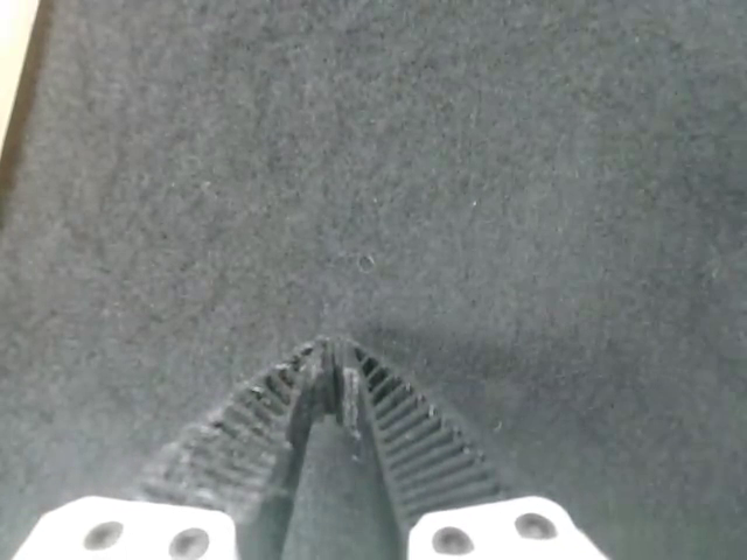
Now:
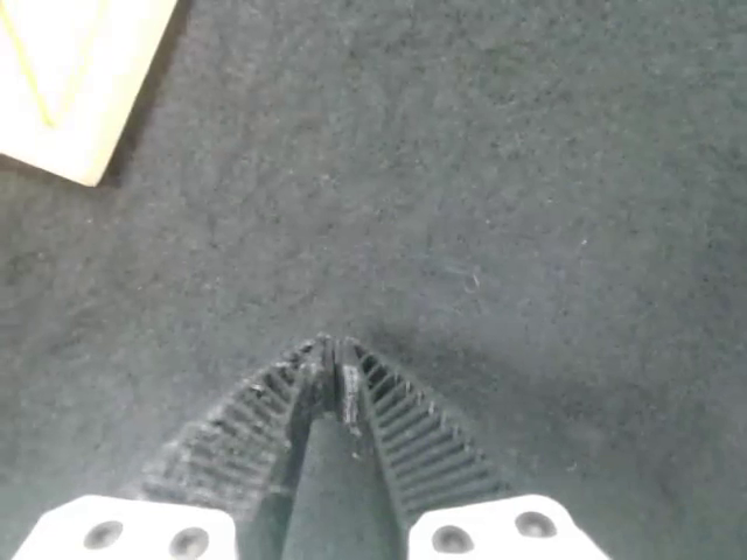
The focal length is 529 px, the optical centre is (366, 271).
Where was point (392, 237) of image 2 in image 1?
[284, 232]
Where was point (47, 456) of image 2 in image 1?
out of view
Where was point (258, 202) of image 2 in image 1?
[144, 220]
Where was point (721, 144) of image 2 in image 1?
[593, 83]
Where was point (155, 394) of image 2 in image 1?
[73, 429]
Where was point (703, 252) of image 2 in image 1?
[591, 194]
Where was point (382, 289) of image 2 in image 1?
[282, 285]
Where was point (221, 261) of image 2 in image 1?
[116, 286]
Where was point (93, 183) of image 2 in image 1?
out of view
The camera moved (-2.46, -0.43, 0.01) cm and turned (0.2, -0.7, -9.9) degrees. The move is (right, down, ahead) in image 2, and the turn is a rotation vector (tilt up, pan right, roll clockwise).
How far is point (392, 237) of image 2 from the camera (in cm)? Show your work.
Match in image 1: (284, 232)
Lens distortion: small
With the camera's turn undone = (284, 232) rotated by (-0.2, 0.7, 9.9) degrees = (298, 221)
Parallax in x = 298 - 392 = -94 px
Pixels from centre = 298 - 366 = -68 px
Depth = (focal length * move right - pixels from centre * move ahead) / parallax = (529 * (-2.46) - (-68) * 0.01) / (-94) = (-1301.34 - (-0.68)) / (-94) = -1300.66 / (-94) = 13.8 cm
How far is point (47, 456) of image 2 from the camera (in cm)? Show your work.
Match in image 1: out of view, so can't triangulate
Estimated depth ≈ 13.2 cm
